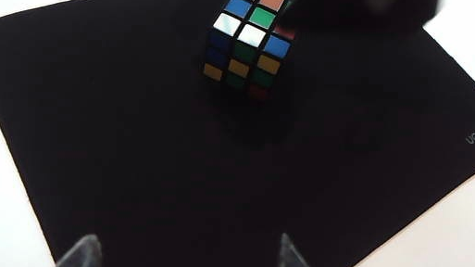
Right now, the cube located at column 248, row 43 is 204 millimeters from the gripper tips.
